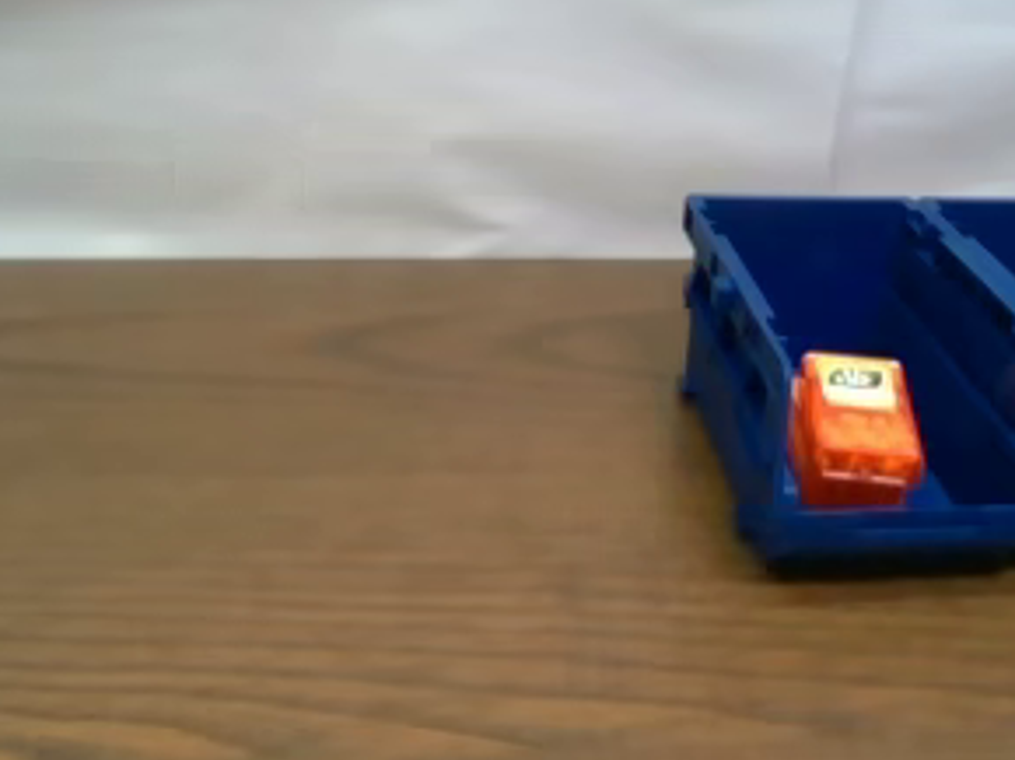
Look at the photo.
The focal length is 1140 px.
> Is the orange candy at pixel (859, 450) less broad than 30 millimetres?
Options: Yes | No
No
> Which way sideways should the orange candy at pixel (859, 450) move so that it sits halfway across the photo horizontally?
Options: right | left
left
